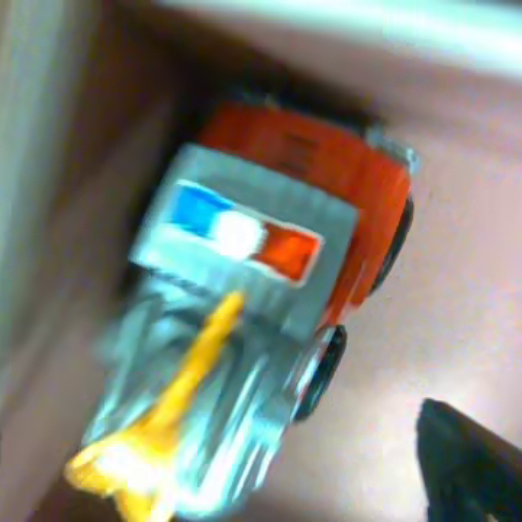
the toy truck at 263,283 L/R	right
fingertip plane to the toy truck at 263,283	1.6 cm
